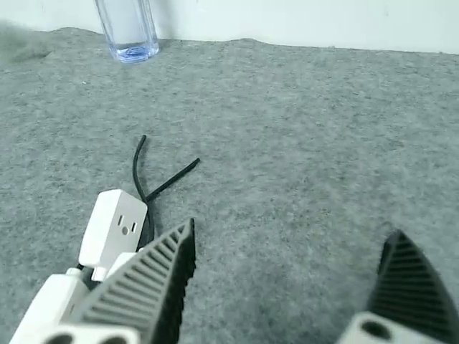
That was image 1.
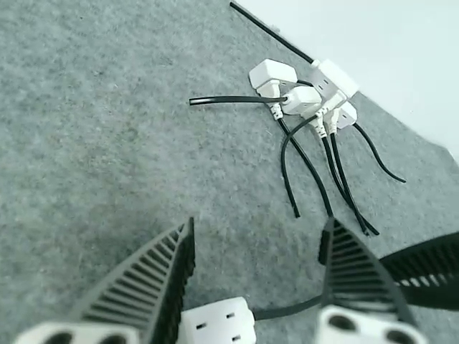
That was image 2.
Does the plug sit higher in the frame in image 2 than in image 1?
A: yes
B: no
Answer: A: yes
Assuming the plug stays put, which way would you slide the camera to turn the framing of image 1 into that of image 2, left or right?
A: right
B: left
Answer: B: left
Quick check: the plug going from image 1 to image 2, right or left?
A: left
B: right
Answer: B: right
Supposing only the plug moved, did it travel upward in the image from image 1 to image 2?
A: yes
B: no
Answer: A: yes
